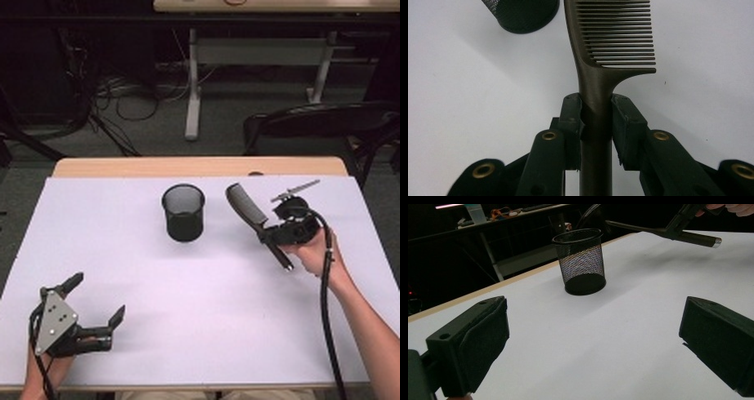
The difference in camera distance, point column 717, row 109 minus point column 543, row 148, is 9.0 cm.
The image puts point column 453, row 23 at a depth of 23.6 cm.
The range from the camera to the comb at column 600, row 53 is 8.6 cm.
The camera is separated from point column 685, row 62 by 16.9 cm.
The camera is separated from point column 633, row 131 by 7.0 cm.
The image puts point column 709, row 122 at a depth of 15.0 cm.
